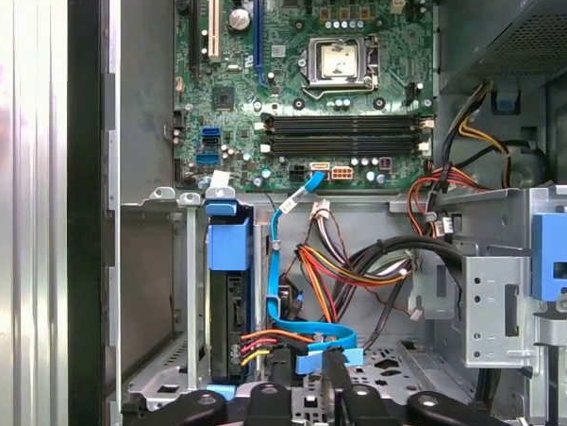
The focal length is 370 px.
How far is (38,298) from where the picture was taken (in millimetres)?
385

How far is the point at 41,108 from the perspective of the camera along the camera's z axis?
1.285 ft

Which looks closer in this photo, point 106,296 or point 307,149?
point 106,296

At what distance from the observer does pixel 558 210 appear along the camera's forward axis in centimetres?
20.1

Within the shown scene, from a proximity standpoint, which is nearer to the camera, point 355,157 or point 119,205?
point 119,205

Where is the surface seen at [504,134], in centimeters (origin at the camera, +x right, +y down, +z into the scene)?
(21.3, -7.5, 35.9)

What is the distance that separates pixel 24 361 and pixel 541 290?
0.466 metres

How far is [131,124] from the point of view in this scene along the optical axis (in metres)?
0.279

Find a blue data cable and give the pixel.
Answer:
(306, 326)

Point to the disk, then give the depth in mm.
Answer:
[230, 312], 219 mm

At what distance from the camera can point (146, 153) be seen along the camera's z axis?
1.002 ft

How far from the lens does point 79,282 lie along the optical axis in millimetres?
203

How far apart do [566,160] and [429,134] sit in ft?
0.394

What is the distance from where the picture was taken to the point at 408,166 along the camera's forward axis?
0.353 meters

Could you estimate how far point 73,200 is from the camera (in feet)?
0.670

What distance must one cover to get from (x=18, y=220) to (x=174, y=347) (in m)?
0.233

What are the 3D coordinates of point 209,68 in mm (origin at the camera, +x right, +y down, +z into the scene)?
(-71, -139, 362)

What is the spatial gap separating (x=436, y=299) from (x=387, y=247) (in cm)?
5.9

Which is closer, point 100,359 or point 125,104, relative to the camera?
point 100,359
